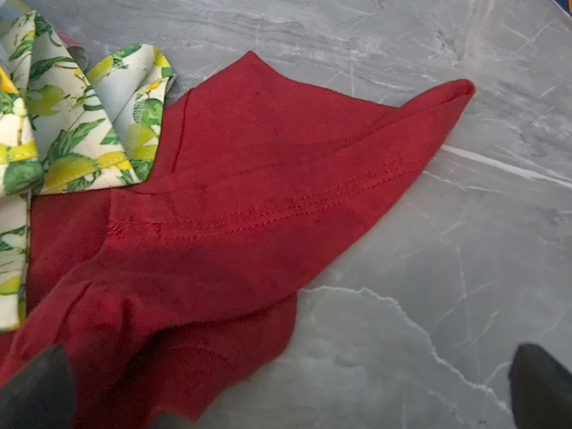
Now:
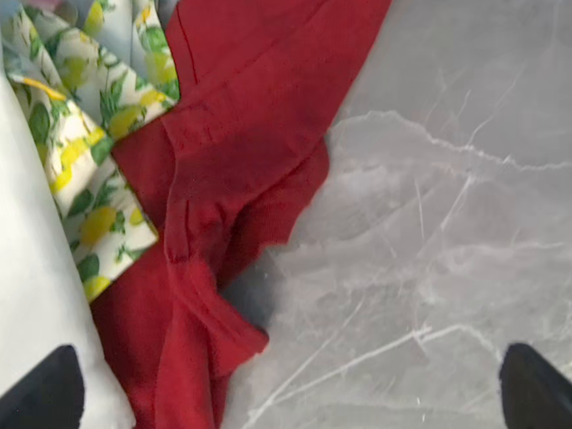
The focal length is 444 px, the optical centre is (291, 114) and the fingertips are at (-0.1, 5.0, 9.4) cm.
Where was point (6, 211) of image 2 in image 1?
out of view
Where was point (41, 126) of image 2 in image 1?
out of view
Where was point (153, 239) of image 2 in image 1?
[12, 323]
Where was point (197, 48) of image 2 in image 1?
[190, 138]
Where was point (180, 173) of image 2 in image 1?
[99, 258]
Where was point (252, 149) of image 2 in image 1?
[203, 267]
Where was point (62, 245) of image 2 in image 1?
out of view
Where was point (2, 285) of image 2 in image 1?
out of view
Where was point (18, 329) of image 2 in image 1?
out of view
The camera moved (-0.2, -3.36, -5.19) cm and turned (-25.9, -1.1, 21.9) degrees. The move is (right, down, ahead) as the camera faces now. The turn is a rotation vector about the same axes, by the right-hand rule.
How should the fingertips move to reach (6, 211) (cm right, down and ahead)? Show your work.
Match in image 1: out of view, so can't triangulate
Depth by eye ~ 19.7 cm
Right of the camera ~ -12.7 cm
Down from the camera ~ 4.1 cm
From the fingertips = (right, down, depth) - fingertips = (-12.7, 4.1, 19.7) - (-0.1, 5.0, 9.4) = (-12.6, -0.9, 10.3) cm
Between the fingers? no
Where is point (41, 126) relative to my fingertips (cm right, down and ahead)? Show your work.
Match in image 1: out of view, so can't triangulate
Depth by eye ~ 21.8 cm
Right of the camera = (x - centre x) * depth / focal length = (41 - 291) * 21.8 / 444 = -12.3 cm
Down from the camera = (y - centre y) * depth / focal length = (126 - 114) * 21.8 / 444 = 0.6 cm
From the fingertips = (right, down, depth) - fingertips = (-12.3, 0.6, 21.8) - (-0.1, 5.0, 9.4) = (-12.2, -4.4, 12.4) cm
Between the fingers? no
